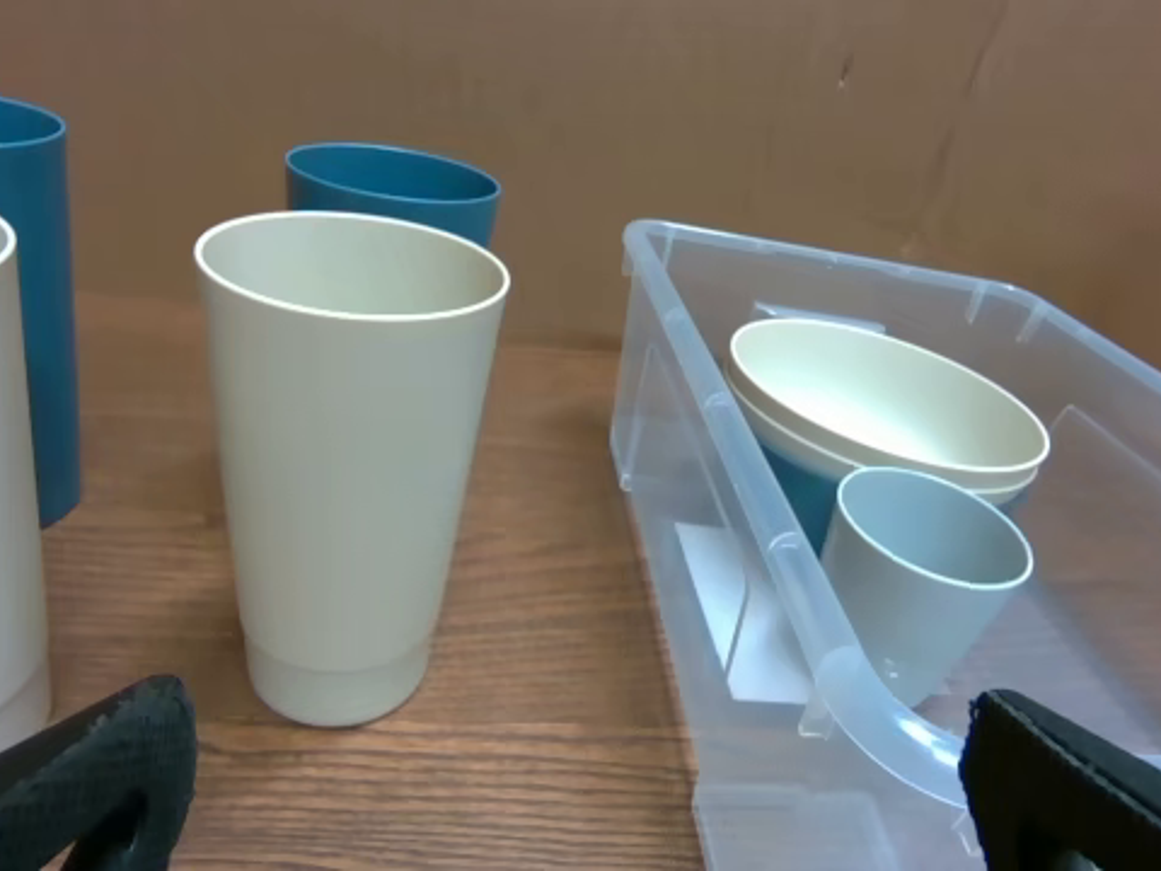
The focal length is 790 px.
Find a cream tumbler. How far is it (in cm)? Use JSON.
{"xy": [347, 473], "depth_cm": 22.2}
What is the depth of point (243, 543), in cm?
24.6
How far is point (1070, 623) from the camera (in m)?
0.424
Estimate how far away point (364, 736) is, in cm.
28.5
